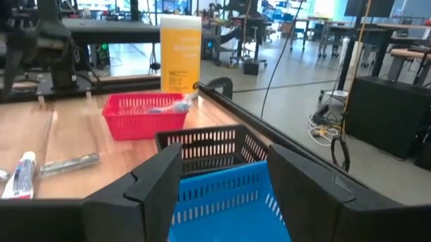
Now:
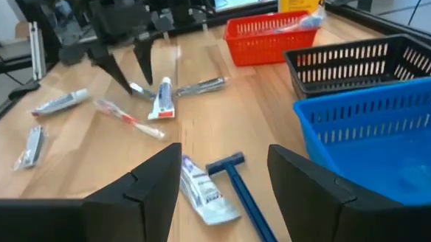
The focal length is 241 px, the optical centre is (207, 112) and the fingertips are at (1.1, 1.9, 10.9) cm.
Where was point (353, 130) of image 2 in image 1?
[206, 206]
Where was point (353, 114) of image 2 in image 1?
[204, 194]
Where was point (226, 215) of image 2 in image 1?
out of view
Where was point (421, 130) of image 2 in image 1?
[254, 202]
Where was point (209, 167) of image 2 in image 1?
out of view
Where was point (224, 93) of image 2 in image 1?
[97, 170]
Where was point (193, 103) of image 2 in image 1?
[59, 183]
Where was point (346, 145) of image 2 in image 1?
[199, 221]
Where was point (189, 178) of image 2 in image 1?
out of view
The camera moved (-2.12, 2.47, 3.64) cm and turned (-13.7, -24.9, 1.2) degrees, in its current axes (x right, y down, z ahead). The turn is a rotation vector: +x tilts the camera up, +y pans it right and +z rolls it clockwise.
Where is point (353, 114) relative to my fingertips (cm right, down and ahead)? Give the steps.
Same point in image 1: (204, 194)
Lens distortion: small
Without the rotation = (204, 194) rotated by (13.7, 24.9, -1.2) degrees = (314, 136)
Shift in x = 314 − 353 = -39 px
Pixels from centre = 314 − 207 = 107 px
Depth = (focal length × move right − pixels from centre × move ahead) ÷ shift = (241 × (-2.12) − 107 × 3.64) ÷ (-39) = (-510.92 − 389.48) ÷ (-39) = -900.4 ÷ (-39) = 23.1 cm
Right of the camera ≈ 14.2 cm
Down from the camera ≈ 0.2 cm
From the fingertips = (right, down, depth) − fingertips = (14.2, 0.2, 23.1) − (1.1, 1.9, 10.9) = (13.1, -1.7, 12.2) cm
Between the fingers? no
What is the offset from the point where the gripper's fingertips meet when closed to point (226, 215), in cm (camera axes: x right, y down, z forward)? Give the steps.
Same point in image 1: out of view, so can't triangulate
Estimated depth ≈ 19.8 cm
Right of the camera = (x − centre x) × depth ÷ focal length = (226 − 207) × 19.8 ÷ 241 = 1.6 cm
Down from the camera = (y − centre y) × depth ÷ focal length = (215 − 112) × 19.8 ÷ 241 = 8.5 cm
From the fingertips = (right, down, depth) − fingertips = (1.6, 8.5, 19.8) − (1.1, 1.9, 10.9) = (0.5, 6.6, 8.9) cm
Between the fingers? no
